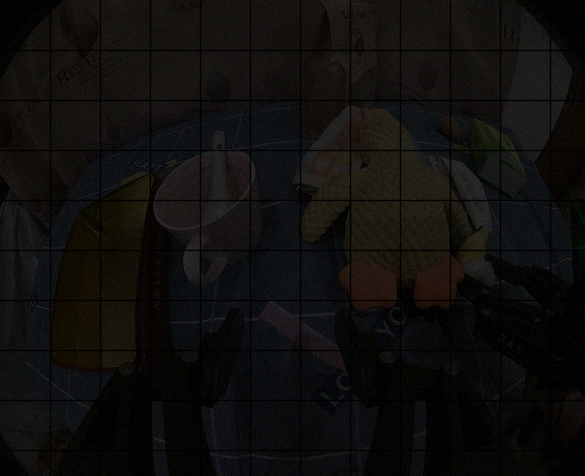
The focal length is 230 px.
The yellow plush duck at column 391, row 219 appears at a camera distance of fifteen centimetres.
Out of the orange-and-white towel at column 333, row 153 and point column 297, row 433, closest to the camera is point column 297, row 433.
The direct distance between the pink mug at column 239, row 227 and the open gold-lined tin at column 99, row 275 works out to twenty-four centimetres.
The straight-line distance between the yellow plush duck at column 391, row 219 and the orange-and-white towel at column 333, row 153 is eleven centimetres.
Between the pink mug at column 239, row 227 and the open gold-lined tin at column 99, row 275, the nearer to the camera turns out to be the pink mug.
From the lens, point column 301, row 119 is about thirty-four centimetres away.
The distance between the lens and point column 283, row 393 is fifteen centimetres.
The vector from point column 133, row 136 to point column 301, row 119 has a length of forty centimetres.
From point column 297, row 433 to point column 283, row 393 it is four centimetres.
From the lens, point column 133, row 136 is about thirty-nine centimetres away.
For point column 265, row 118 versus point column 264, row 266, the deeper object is point column 265, row 118.
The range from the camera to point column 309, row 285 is twenty centimetres.
